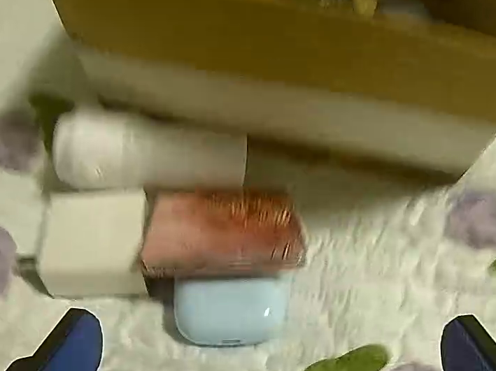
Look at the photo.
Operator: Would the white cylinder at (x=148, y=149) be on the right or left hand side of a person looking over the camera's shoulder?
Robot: left
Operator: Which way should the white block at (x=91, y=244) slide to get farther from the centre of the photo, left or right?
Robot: left
